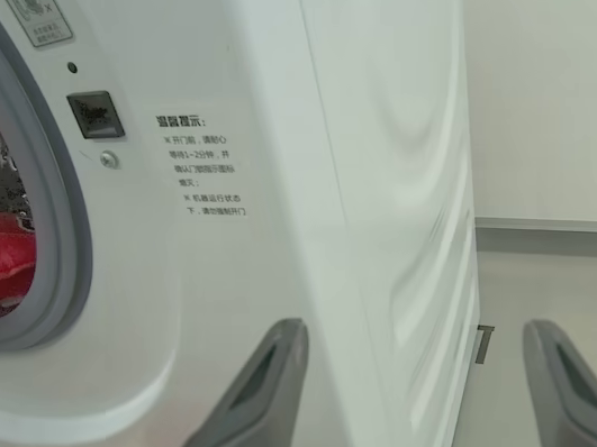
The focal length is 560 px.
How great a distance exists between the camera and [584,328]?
29.59 inches

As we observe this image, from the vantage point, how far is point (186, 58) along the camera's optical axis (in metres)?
0.236

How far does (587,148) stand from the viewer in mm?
794

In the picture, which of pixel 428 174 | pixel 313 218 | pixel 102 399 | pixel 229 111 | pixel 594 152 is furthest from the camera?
pixel 594 152

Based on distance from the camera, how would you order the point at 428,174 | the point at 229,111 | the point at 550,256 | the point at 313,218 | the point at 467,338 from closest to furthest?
1. the point at 229,111
2. the point at 313,218
3. the point at 428,174
4. the point at 467,338
5. the point at 550,256

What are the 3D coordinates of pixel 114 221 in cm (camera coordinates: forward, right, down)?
(32.1, -9.9, 0.1)

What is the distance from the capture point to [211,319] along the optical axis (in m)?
0.301

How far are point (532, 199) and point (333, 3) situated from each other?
673 mm

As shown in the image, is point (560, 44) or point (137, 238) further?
point (560, 44)

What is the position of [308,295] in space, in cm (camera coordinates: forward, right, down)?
(27.1, 0.3, 3.5)

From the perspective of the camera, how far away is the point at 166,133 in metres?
0.254

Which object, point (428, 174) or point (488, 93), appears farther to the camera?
point (488, 93)

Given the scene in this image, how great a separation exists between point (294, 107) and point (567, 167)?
2.284 ft

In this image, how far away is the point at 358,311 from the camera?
32.1cm

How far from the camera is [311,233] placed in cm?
27.0

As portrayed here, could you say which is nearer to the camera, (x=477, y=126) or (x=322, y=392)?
(x=322, y=392)

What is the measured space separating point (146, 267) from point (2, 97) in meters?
0.103

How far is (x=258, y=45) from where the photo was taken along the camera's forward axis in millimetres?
230

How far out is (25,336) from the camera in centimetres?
40.4

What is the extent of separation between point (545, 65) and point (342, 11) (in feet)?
1.885

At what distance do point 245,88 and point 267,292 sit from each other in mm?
97

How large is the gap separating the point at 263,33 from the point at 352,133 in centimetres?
9.7

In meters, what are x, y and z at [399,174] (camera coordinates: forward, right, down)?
(0.403, 0.071, -0.036)
